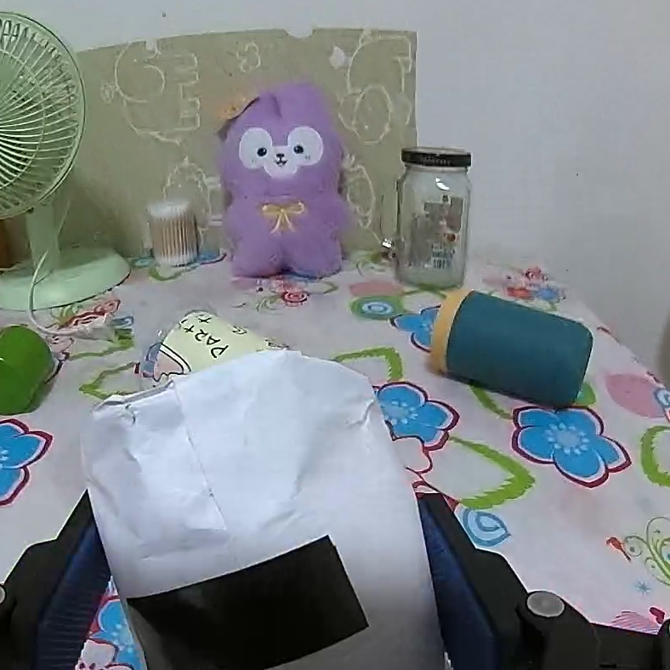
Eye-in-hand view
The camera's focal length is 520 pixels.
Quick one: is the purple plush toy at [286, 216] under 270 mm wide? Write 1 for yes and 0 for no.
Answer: 1
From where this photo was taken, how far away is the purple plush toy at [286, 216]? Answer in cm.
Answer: 54 cm, roughly.
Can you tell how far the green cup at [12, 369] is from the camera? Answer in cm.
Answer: Approximately 33 cm.
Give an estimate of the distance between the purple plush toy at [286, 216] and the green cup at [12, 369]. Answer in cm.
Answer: Around 33 cm.
